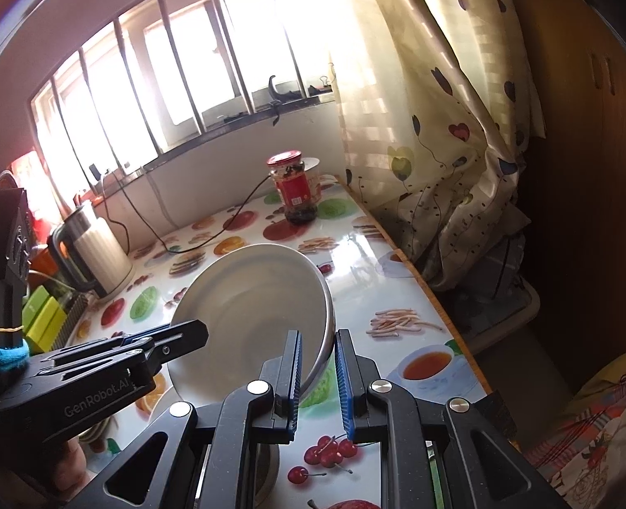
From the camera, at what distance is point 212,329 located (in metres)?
0.157

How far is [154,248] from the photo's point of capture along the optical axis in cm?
63.1

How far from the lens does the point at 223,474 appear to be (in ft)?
0.124

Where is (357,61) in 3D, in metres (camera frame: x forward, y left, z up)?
(0.398, -0.087, 0.389)

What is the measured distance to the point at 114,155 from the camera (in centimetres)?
53.0

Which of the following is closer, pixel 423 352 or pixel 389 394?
pixel 389 394

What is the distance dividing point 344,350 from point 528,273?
83.4cm

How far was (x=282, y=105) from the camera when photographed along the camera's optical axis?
0.568 m

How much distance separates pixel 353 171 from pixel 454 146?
0.247m

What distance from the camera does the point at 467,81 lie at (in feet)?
0.932

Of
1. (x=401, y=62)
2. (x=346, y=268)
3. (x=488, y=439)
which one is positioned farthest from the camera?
(x=401, y=62)

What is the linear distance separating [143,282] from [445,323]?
23.42 inches

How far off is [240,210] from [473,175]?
0.573m

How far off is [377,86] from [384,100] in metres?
0.032

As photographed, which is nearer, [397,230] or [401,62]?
[401,62]

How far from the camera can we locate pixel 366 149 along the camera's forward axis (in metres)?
0.518

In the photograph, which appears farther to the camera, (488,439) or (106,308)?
(106,308)

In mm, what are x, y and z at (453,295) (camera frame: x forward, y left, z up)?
(586, -368, -101)

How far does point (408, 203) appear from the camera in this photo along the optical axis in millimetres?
518

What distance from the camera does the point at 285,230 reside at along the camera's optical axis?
0.493 meters

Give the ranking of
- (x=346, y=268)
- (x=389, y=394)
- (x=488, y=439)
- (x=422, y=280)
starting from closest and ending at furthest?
(x=488, y=439) < (x=389, y=394) < (x=422, y=280) < (x=346, y=268)

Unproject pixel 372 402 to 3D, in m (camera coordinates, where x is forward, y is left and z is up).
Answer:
(0.069, -0.019, -0.046)

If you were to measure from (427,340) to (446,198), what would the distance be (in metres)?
0.366
